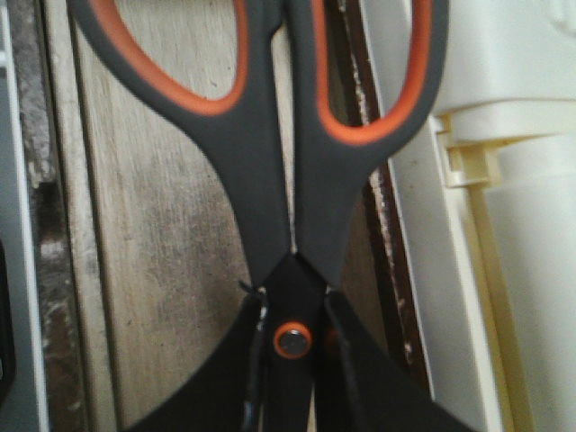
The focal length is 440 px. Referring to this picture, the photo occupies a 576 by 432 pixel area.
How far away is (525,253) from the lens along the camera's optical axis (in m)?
0.145

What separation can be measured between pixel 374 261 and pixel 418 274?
0.84 inches

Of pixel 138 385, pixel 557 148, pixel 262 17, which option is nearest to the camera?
pixel 262 17

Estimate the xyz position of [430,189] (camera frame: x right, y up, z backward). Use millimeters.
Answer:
(55, 7, -173)

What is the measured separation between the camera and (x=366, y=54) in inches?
7.76

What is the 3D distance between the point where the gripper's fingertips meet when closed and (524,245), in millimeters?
83

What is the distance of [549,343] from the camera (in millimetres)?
140

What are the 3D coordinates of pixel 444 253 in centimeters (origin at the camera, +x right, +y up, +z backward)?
(5.8, -1.8, -16.9)

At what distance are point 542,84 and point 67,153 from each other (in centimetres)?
19.1

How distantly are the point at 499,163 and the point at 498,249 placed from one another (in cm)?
3.0

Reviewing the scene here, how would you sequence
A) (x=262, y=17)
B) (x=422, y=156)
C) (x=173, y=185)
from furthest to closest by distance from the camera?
(x=173, y=185)
(x=422, y=156)
(x=262, y=17)

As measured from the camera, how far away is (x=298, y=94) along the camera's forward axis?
0.085m

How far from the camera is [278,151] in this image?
8.9 centimetres

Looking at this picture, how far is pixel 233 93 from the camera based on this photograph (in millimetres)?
84

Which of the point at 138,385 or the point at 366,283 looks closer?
the point at 366,283

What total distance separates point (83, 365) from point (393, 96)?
166mm

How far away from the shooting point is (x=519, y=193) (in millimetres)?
147

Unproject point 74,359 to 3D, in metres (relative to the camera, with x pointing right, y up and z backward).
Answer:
(-0.077, -0.054, -0.158)

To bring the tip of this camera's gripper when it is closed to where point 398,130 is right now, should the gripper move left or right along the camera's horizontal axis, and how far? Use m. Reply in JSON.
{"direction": "right", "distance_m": 0.021}

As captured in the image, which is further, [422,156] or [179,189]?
[179,189]

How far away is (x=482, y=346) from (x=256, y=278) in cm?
10.6

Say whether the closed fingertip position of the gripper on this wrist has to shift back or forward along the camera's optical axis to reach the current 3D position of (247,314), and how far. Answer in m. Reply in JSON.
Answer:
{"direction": "back", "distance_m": 0.017}

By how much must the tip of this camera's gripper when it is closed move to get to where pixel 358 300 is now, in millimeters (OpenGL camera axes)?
(29, -10, -78)

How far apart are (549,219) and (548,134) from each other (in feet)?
0.139

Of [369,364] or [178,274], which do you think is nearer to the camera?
[369,364]

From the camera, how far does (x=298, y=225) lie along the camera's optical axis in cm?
9.2

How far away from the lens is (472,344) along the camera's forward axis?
16.0 cm
